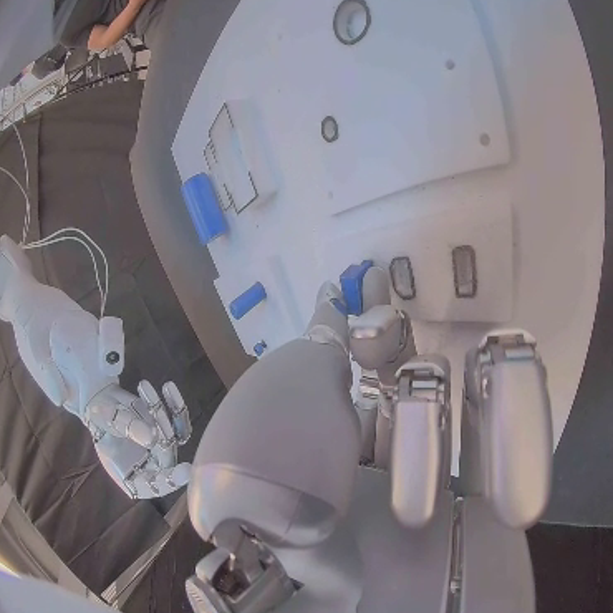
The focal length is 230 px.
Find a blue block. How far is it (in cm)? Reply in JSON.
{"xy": [206, 212], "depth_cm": 19.7}
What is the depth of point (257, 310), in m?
0.240
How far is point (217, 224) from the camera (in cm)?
20.7
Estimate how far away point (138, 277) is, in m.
0.746
